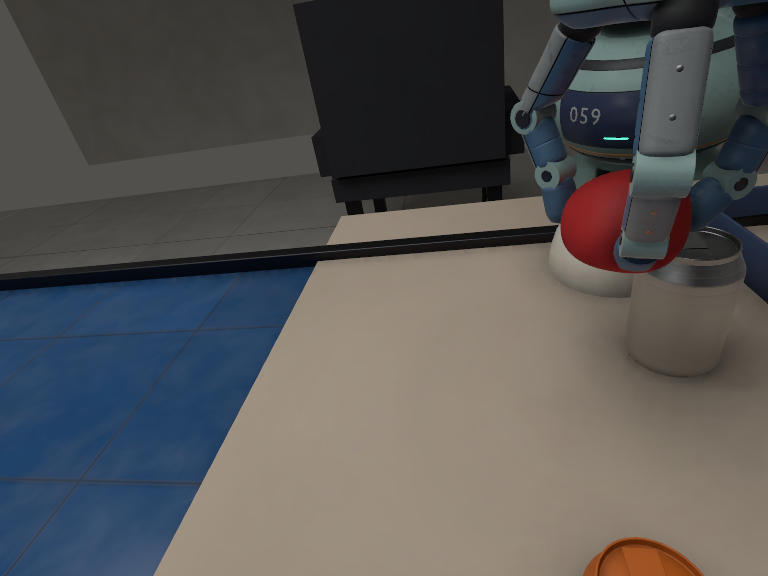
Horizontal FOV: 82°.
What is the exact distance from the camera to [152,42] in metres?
4.774

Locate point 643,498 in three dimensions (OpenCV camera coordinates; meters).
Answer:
(0.142, 0.115, 0.241)

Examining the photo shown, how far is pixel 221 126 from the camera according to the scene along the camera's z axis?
5174 millimetres

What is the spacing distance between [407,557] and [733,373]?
251 mm

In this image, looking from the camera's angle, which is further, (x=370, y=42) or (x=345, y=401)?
(x=370, y=42)

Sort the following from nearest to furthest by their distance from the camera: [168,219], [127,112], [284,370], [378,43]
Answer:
[284,370] < [378,43] < [168,219] < [127,112]

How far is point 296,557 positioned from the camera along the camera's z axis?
244 millimetres

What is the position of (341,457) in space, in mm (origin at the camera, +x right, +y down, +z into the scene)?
(-28, 113, 296)

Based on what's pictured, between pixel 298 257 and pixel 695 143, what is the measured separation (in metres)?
0.454

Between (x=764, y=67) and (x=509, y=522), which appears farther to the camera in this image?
(x=509, y=522)

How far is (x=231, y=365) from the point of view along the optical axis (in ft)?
1.353

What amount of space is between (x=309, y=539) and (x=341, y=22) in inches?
63.39

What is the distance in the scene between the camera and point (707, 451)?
258 mm

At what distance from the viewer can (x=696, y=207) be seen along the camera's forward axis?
21.8 cm

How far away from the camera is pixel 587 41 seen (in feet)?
0.669

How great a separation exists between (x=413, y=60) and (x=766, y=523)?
1578mm

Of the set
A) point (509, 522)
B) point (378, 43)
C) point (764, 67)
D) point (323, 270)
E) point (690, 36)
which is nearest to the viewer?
point (690, 36)

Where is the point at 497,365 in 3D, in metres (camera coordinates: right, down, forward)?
(0.089, 0.061, 0.345)

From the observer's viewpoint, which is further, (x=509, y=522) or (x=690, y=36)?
(x=509, y=522)

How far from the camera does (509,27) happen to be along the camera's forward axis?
4273 mm

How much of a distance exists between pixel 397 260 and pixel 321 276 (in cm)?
9.1

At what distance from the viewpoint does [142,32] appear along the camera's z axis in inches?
186.35

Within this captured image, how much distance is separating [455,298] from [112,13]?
19.447 ft
